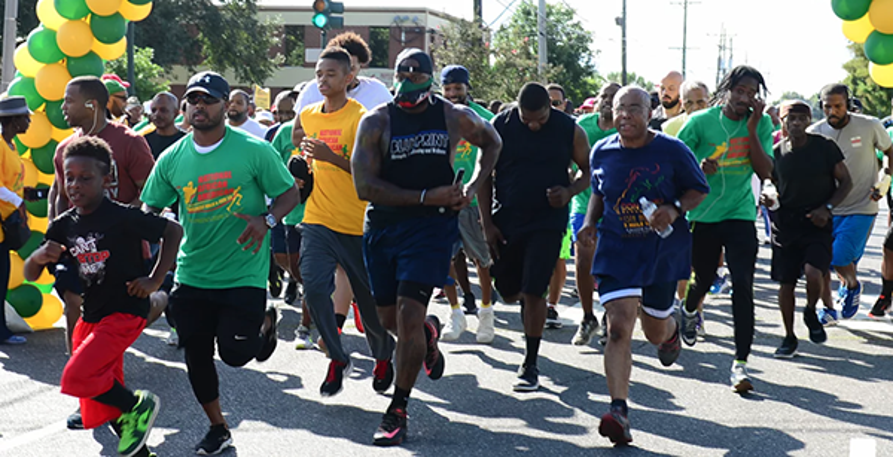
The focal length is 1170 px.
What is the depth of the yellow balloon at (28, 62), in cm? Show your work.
Edges: (15, 49), (36, 74)
Real size ≈ 26.5 cm
Apparent size = √((36 − 15)² + (74 − 49)²) = 33 px
Distance from the camera = focal length × real size ÷ apparent size = 1170 × 26.5 ÷ 33 = 939.5 cm
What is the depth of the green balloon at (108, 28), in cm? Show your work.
Edges: (89, 27), (126, 27)
Real size ≈ 29.6 cm
Apparent size = 126 − 89 = 37 px
Distance from the camera = focal length × real size ÷ apparent size = 1170 × 29.6 ÷ 37 = 936.0 cm
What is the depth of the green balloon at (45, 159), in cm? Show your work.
Edges: (50, 140), (50, 174)
Real size ≈ 28.1 cm
Apparent size = 174 − 140 = 34 px
Distance from the camera = focal length × real size ÷ apparent size = 1170 × 28.1 ÷ 34 = 967.0 cm
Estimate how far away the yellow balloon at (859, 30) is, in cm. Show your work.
Edges: (843, 35), (872, 26)
Real size ≈ 25.6 cm
Apparent size = √((872 − 843)² + (35 − 26)²) = 30 px
Distance from the camera = focal length × real size ÷ apparent size = 1170 × 25.6 ÷ 30 = 998.4 cm
